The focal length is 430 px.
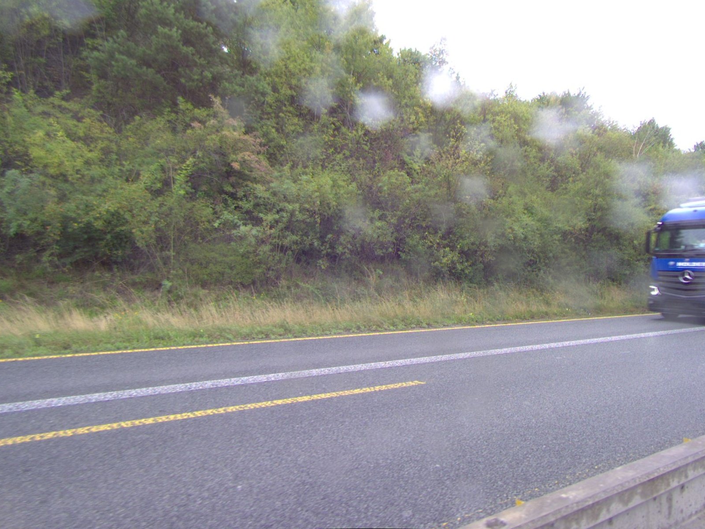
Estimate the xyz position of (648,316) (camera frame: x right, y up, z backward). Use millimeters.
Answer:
(9148, -1544, -12949)

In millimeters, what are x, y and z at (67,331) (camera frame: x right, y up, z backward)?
(-5002, -1136, -7876)

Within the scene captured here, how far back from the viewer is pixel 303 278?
44.7 feet

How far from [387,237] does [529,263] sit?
7431mm

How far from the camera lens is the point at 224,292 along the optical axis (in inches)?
471

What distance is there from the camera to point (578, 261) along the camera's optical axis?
20.0m

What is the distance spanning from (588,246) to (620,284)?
2888mm

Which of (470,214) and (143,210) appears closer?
(143,210)

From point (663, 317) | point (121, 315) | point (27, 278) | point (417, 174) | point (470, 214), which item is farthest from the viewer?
point (470, 214)

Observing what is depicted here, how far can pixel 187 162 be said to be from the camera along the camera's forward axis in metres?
12.3

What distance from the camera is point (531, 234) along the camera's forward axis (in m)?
16.0

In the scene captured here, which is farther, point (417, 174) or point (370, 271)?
point (417, 174)

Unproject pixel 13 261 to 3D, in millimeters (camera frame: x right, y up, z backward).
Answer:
(-7947, 77, -10608)

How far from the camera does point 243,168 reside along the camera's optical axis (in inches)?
540

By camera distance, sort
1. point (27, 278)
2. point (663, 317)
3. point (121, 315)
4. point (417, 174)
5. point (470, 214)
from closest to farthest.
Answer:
point (121, 315) < point (27, 278) < point (663, 317) < point (417, 174) < point (470, 214)

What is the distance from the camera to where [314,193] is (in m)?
14.0

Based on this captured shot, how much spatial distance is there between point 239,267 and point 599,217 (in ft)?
58.4

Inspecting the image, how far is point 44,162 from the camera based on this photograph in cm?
977

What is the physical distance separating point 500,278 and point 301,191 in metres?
8.84

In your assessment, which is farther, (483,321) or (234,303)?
(483,321)

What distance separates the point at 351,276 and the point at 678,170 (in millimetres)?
27911

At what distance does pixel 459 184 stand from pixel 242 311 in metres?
9.29

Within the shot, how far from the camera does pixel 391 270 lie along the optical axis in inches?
610
